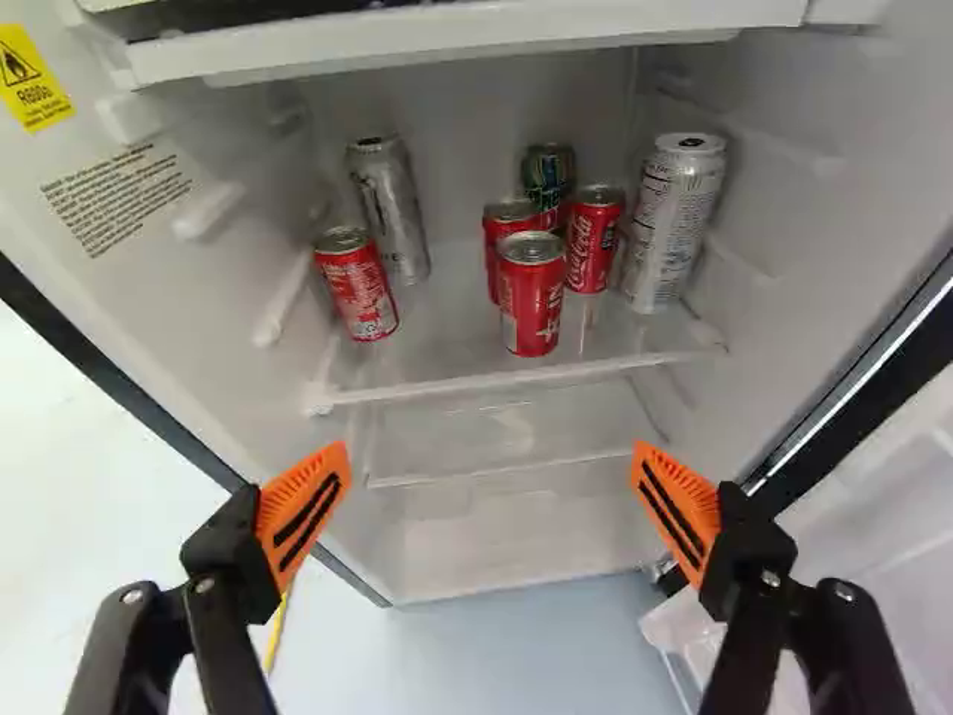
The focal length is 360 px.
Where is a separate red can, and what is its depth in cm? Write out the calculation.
Pixel: (356, 285)
Endpoints: (335, 228), (381, 338)
Apparent size = √((381 − 335)² + (338 − 228)²) = 119 px
Physical size ≈ 11.0 cm
Distance = focal length × physical size / apparent size = 360 × 11.0 / 119 = 33.3 cm
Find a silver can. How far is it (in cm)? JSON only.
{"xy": [389, 207], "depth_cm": 37.2}
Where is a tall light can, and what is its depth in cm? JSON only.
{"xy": [676, 222], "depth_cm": 30.5}
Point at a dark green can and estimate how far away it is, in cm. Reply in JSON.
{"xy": [545, 176], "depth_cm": 41.0}
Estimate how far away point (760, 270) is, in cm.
28.5
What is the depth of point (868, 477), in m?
0.171
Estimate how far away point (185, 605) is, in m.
0.098
